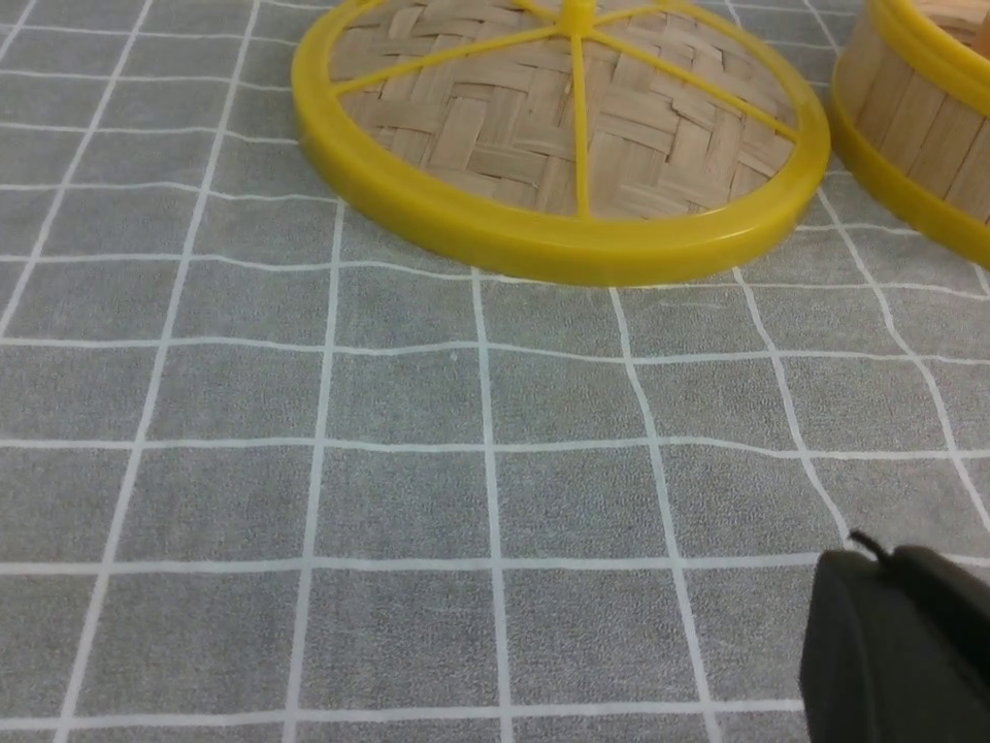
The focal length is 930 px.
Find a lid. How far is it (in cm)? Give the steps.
Position in the image: (560, 125)
Endpoints: (301, 142), (829, 142)
Size in the image = 829 - 301 = 528 px
Real size ~ 21.2 cm
Depth = focal length * real size / size in the image = 930 * 21.2 / 528 = 37.3 cm
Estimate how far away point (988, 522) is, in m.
0.27
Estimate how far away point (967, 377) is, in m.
0.31
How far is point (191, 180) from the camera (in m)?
0.34
